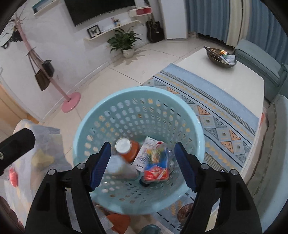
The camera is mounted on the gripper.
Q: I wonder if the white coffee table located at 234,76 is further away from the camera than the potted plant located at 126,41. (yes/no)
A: No.
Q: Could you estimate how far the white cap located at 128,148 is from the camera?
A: It's about 32.2 cm away.
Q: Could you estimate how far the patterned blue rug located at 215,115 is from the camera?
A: It's about 44.9 cm away.
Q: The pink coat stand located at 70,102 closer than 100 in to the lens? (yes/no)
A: Yes.
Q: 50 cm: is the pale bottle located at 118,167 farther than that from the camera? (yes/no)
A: No.
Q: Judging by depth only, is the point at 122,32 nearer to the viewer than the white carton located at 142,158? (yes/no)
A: No.
